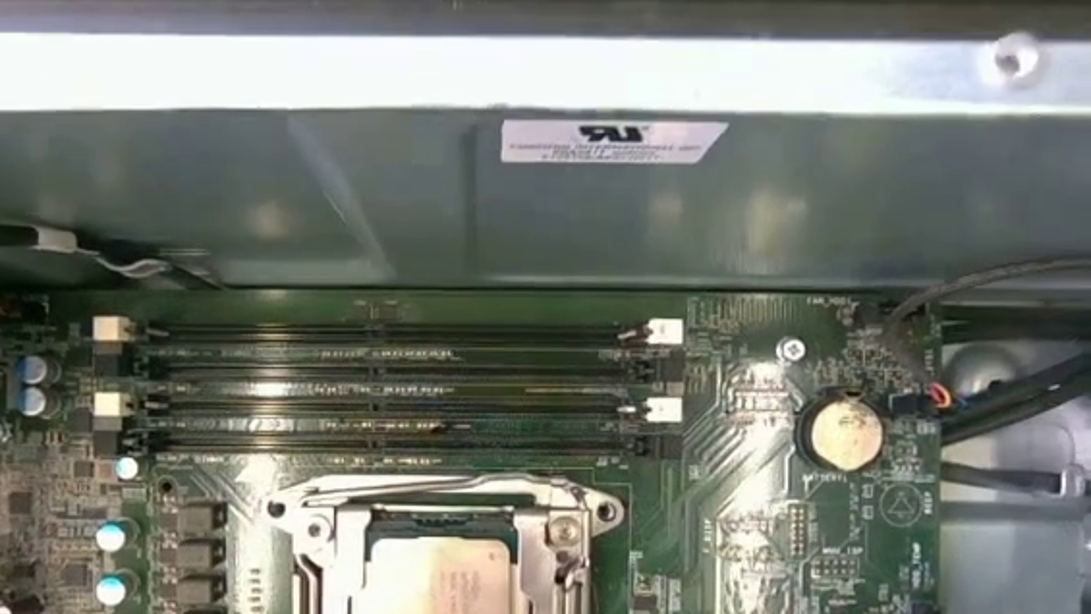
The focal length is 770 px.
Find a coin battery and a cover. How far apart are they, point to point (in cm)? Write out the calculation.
Coin battery: at (844, 431), depth ~ 21.2 cm
Cover: at (572, 605), depth ~ 21.2 cm
Gap in the image plane ~ 9.0 cm
Depth gap = 21.2 - 21.2 = 0.0 cm
Total distance = sqrt(gap in the image plane**2 + depth gap**2) = sqrt(9.0**2 + 0.0**2) = 9.0 cm
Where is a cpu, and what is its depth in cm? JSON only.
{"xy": [437, 613], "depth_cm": 21.1}
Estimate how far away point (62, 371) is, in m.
0.22
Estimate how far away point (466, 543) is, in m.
0.21
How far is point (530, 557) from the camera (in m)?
0.21
